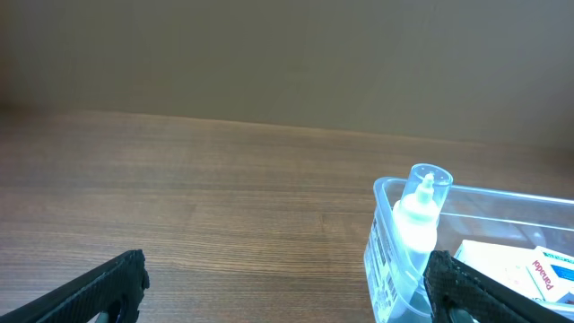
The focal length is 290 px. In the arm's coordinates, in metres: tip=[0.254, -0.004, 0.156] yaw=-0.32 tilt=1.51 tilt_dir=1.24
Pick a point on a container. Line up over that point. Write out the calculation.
Container: at (487, 215)
Going straight down, the gripper lands: below the picture
Offset right in the picture: about 0.221 m
Offset up in the picture: about 0.170 m
Picture right, in the arm's axes = (cos(yaw), sin(yaw)) = (cos(-0.32), sin(-0.32)) = (0.949, -0.315)
Picture up, in the arm's axes = (-sin(yaw), cos(yaw)) = (0.315, 0.949)
Move = offset right * picture right + offset up * picture up = 0.221 * (0.949, -0.315) + 0.170 * (0.315, 0.949) = (0.263, 0.092) m
Goal = tip + move = (0.254, -0.004) + (0.263, 0.092) = (0.517, 0.088) m
Distance to move = sqrt(0.263^2 + 0.092^2) = 0.279 m
Lined up to begin with (within 0.02 m)? 0.279 >= 0.02, so no
